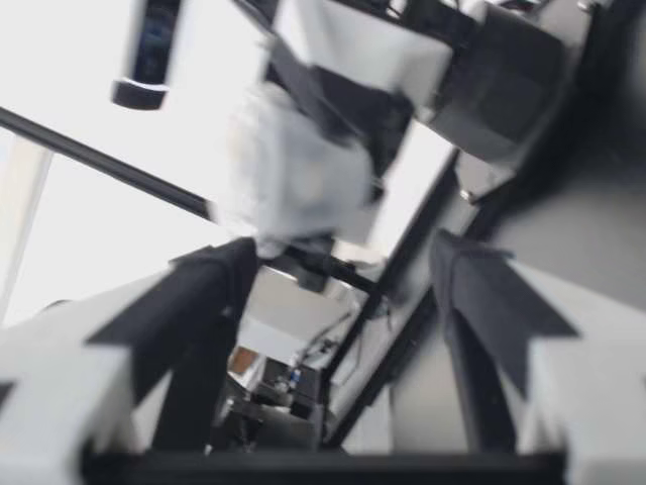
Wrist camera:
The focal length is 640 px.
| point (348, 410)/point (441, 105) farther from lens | point (348, 410) |
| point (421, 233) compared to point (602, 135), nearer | point (602, 135) |
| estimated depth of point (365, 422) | 0.749 m |
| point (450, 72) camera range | 0.554 m |
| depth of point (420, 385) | 0.625 m |
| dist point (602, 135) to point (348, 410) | 0.453 m |
